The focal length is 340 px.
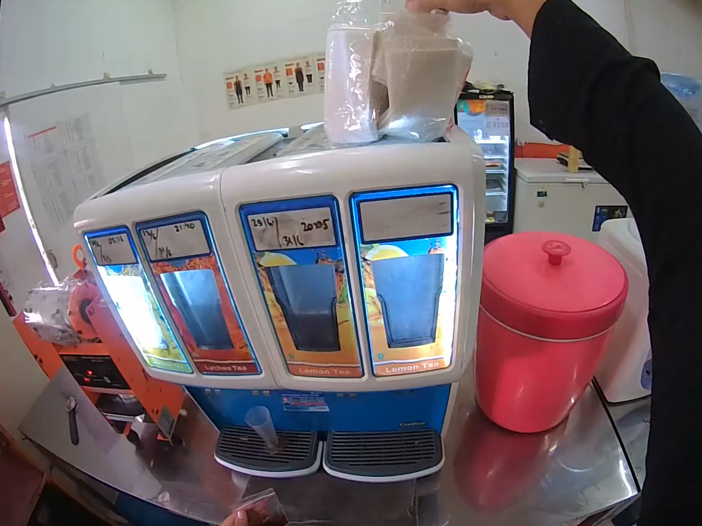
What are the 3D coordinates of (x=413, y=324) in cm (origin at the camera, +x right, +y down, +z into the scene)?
(9.2, 9.1, 49.3)

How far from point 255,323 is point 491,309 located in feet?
1.363

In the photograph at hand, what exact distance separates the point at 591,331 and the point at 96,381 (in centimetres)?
110.9

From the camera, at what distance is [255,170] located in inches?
13.82

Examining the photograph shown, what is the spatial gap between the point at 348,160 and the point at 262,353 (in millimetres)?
290

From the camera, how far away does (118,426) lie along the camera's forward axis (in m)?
0.745

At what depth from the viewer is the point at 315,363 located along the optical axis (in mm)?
458

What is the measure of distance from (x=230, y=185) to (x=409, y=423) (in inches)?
24.18

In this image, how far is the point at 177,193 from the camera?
1.165 ft

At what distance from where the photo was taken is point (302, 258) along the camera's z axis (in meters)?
0.376

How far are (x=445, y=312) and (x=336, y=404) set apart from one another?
1.324 ft

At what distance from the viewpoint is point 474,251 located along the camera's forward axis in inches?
14.26

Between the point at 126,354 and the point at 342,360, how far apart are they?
1.807 ft

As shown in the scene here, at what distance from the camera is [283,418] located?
0.692 metres

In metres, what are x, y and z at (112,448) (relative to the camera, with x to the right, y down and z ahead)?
(-0.852, 0.663, 0.851)

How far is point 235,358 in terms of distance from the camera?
472 millimetres

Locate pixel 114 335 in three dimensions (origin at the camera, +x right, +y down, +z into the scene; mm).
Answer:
(-526, 163, 609)

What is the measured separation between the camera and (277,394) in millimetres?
667
